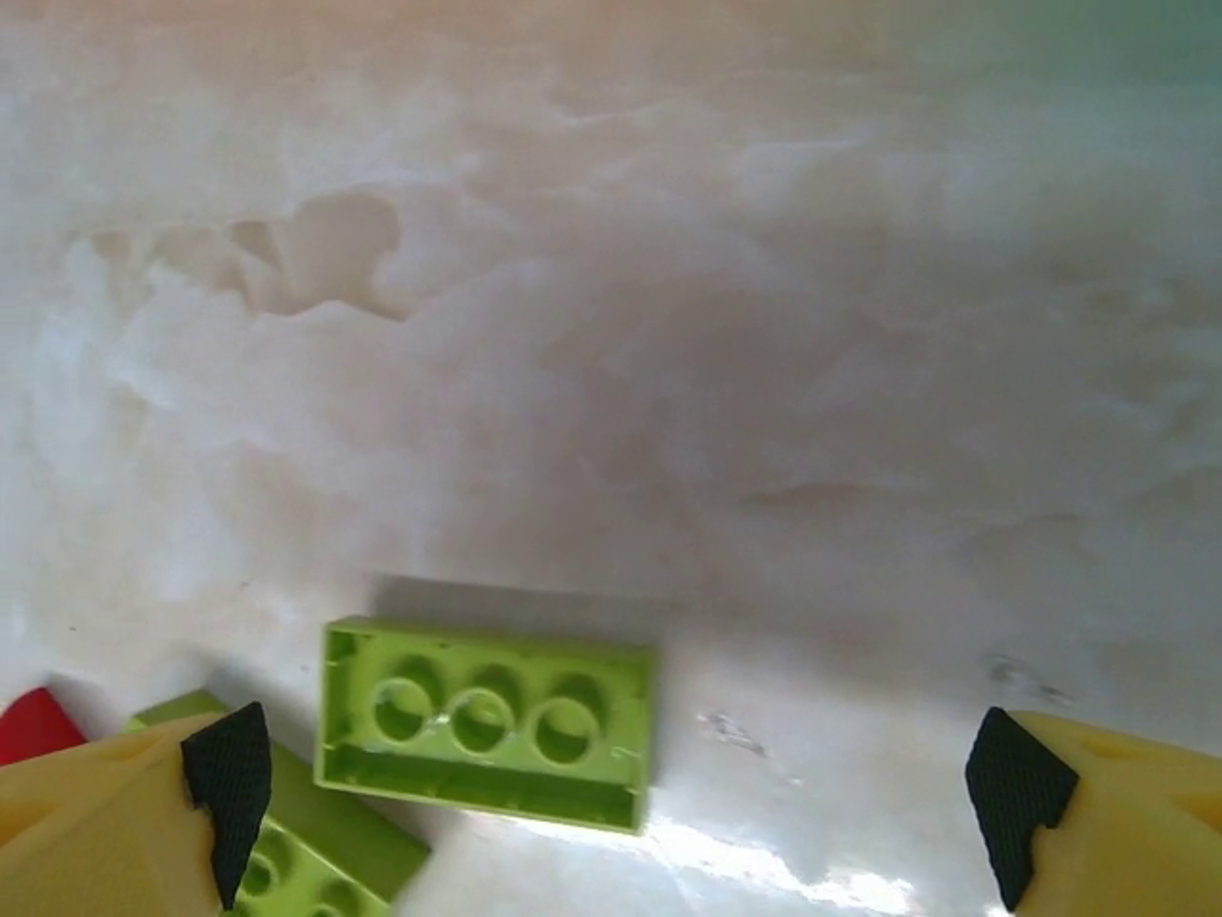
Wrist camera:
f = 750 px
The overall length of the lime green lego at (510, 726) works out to 6.4 centimetres.
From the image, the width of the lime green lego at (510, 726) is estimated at 3.2 centimetres.
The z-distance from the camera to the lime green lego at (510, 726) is 13.8 centimetres.
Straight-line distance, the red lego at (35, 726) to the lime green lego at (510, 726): 11.2 centimetres.
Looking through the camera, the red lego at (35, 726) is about 16.4 centimetres away.
